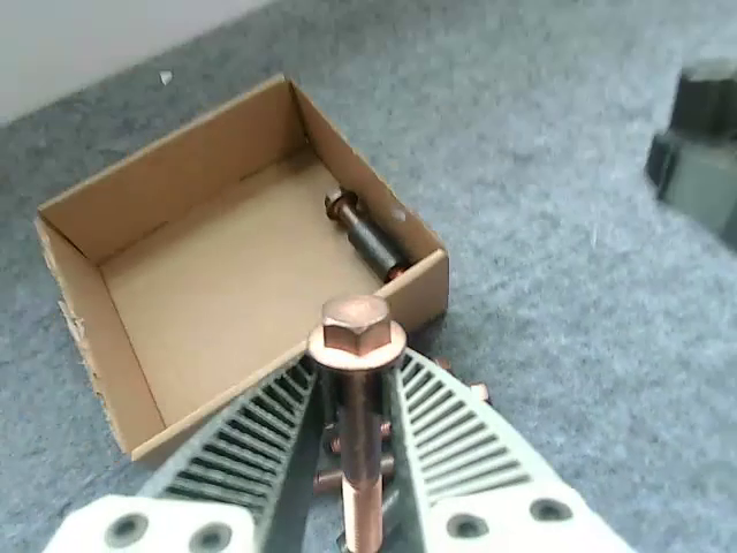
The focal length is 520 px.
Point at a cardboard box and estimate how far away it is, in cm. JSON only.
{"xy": [198, 256], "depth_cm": 30.5}
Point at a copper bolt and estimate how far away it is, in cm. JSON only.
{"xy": [326, 480], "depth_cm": 22.7}
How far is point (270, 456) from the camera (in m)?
0.092
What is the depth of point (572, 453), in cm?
22.6
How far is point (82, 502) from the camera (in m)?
0.245
